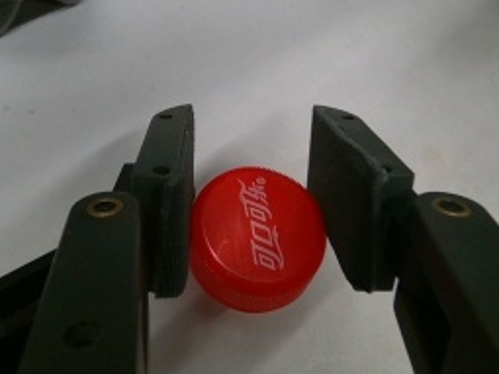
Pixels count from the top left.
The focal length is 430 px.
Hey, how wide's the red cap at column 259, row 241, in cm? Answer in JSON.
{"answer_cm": 3}
